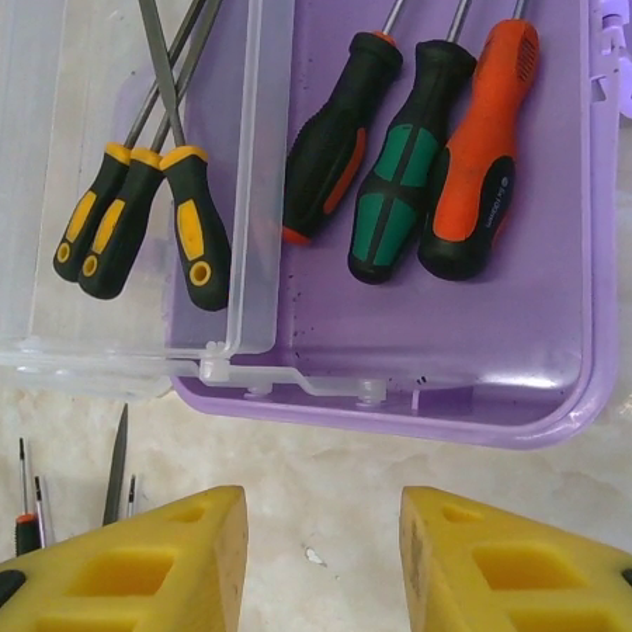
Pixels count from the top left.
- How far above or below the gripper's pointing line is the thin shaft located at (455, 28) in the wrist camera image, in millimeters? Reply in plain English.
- Looking through the wrist camera, the vertical separation between the gripper's forward line and the thin shaft located at (455, 28) is 77 mm up.
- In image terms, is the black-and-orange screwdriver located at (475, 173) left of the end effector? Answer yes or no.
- No
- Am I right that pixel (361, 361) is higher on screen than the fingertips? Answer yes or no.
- Yes.
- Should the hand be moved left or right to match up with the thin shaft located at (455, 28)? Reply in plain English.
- To center on the thin shaft located at (455, 28), the arm must translate right.
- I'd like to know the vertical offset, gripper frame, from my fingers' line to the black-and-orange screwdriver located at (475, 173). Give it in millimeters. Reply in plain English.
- Seen from the wrist camera, the black-and-orange screwdriver located at (475, 173) sits off the gripper axis vertically, at 29 mm up.
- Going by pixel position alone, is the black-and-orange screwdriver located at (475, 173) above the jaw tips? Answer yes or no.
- Yes.
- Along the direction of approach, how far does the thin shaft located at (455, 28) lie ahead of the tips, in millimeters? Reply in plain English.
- In the pointing direction, the distance still to close between the jaws and the thin shaft located at (455, 28) is 186 mm.
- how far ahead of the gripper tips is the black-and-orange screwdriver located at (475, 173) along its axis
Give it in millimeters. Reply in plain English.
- The forward distance from the fingertips along the tool axis to the black-and-orange screwdriver located at (475, 173) is 131 mm.
